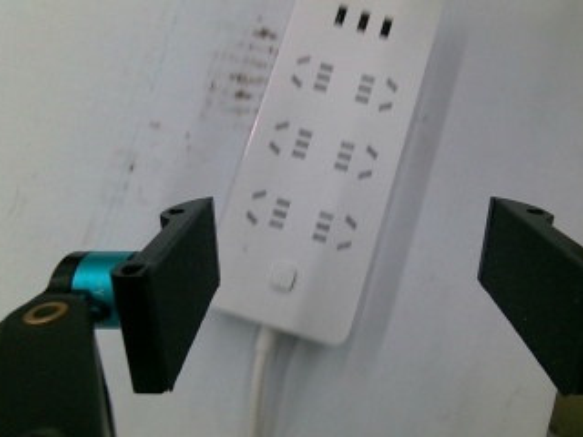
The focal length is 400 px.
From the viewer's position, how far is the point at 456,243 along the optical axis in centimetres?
24.1

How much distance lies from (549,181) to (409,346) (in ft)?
0.452

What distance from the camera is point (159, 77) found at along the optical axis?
0.882 ft

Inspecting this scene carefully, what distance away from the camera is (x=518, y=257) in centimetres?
9.1

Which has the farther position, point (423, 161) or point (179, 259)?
point (423, 161)

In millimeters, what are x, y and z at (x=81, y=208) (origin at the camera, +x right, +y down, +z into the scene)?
(-135, -6, 262)

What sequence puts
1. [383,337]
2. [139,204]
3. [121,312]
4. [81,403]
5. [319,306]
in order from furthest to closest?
[139,204]
[383,337]
[319,306]
[121,312]
[81,403]

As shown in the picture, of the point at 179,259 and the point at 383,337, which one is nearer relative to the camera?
the point at 179,259

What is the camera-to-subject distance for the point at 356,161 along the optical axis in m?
0.223

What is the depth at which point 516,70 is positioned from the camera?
0.250 meters

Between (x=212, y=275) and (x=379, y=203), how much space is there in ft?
0.422

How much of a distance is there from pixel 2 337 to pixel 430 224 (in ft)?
0.734

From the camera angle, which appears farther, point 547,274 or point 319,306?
point 319,306

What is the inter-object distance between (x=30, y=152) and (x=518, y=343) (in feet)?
1.097

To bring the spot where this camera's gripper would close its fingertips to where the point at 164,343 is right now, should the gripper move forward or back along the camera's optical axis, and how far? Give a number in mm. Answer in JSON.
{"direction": "back", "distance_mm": 32}

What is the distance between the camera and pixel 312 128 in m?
0.227

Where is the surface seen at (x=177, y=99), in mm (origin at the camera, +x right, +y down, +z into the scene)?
(-75, -79, 266)

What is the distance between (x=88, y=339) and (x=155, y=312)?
0.014m

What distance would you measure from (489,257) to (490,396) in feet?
0.531

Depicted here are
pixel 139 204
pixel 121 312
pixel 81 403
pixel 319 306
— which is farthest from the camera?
pixel 139 204

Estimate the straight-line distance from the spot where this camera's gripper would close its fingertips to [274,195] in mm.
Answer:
117

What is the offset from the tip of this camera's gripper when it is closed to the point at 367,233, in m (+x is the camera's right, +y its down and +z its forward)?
(0.026, 0.007, 0.107)

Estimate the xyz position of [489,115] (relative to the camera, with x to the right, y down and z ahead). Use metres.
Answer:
(0.128, -0.067, 0.248)

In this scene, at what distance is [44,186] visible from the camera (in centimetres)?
26.6

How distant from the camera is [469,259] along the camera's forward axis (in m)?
0.239

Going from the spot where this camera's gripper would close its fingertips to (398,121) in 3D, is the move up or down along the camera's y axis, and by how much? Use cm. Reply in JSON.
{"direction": "up", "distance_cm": 5.8}

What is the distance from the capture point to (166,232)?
9.1cm
